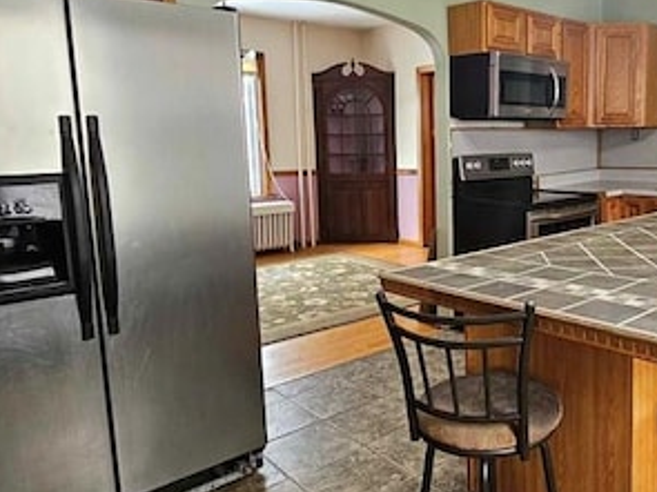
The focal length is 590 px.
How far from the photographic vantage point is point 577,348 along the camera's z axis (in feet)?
5.09

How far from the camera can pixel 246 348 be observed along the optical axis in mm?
2524

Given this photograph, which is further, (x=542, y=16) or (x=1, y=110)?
(x=542, y=16)

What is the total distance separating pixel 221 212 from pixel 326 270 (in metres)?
3.96

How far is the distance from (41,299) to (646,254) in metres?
2.00

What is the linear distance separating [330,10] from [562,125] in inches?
128

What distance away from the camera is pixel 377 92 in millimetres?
7433

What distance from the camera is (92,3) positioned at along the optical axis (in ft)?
6.91

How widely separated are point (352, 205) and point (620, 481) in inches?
251

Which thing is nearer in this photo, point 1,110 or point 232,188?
point 1,110

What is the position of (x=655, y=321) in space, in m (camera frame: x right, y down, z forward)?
(0.73, 0.17, 1.20)

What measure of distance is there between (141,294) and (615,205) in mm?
3476

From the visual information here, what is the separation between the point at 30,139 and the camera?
2.08m

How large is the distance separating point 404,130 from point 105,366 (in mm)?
5756

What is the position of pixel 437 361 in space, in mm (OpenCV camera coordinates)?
(685, 699, 3575)

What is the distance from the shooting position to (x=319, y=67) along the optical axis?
25.1 ft

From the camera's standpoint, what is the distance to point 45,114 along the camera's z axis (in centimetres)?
209

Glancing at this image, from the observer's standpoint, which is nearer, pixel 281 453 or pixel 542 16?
pixel 281 453

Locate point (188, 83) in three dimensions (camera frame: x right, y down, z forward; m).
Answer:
(-0.46, -0.59, 2.28)

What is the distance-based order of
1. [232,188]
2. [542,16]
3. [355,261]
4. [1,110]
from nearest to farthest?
[1,110] → [232,188] → [542,16] → [355,261]

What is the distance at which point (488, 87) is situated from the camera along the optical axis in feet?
12.3

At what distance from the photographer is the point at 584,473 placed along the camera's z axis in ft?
5.27

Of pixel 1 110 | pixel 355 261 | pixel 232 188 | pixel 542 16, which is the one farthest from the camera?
pixel 355 261
